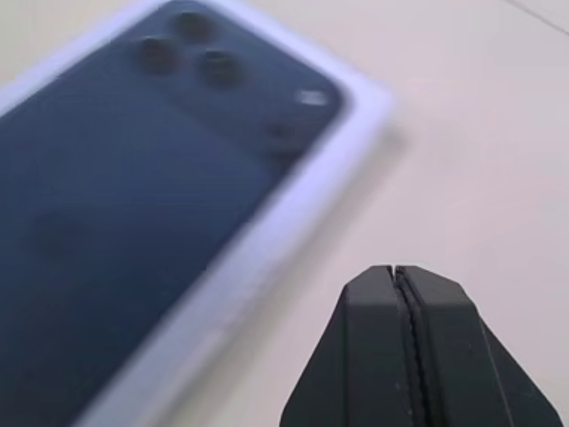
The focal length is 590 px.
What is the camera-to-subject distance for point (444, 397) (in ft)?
0.200

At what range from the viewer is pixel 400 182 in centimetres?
20.1

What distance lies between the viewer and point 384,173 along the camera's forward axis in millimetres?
200

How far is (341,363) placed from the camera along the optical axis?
67 mm

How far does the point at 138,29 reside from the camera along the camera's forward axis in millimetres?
197

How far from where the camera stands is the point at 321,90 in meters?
0.206
